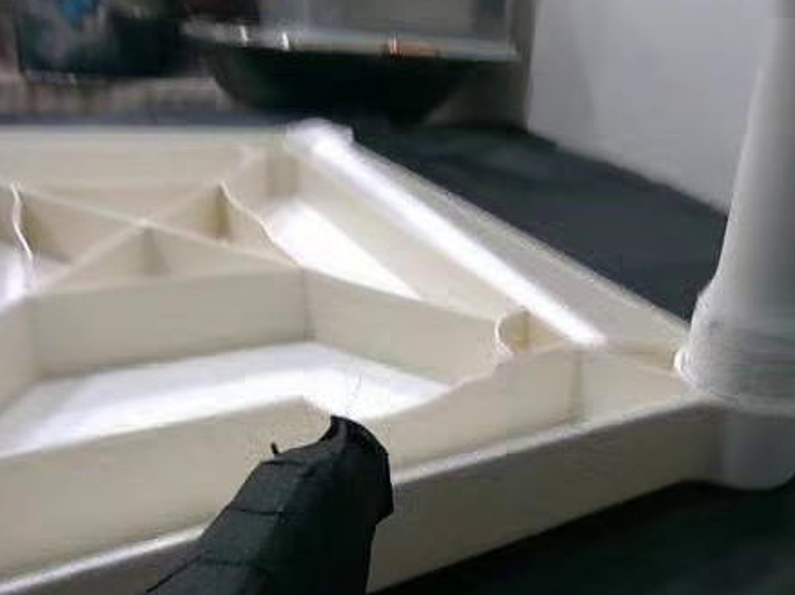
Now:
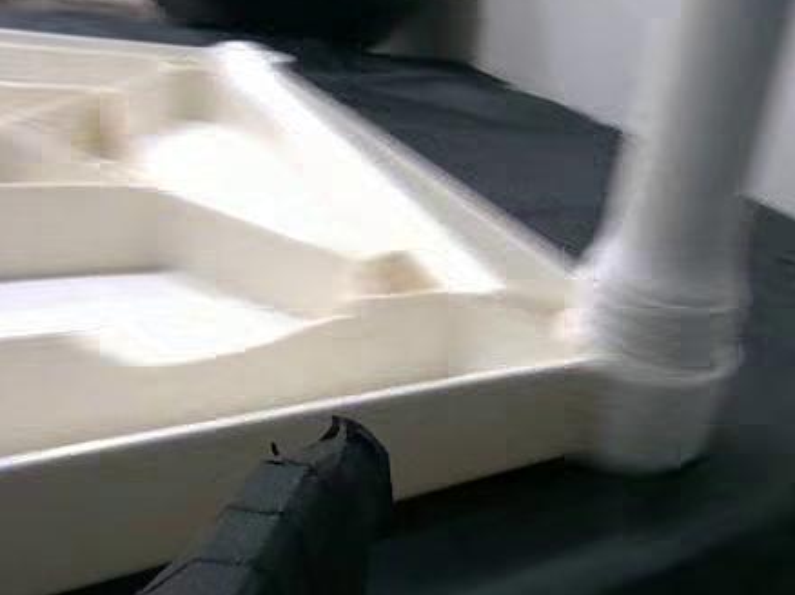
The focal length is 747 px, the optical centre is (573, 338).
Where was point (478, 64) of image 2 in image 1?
[526, 128]
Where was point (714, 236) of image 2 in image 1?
out of view
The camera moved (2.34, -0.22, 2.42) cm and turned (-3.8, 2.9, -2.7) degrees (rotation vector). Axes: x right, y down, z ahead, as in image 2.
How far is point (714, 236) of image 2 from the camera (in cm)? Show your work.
Match in image 1: out of view, so can't triangulate
Estimated depth ≈ 22.6 cm
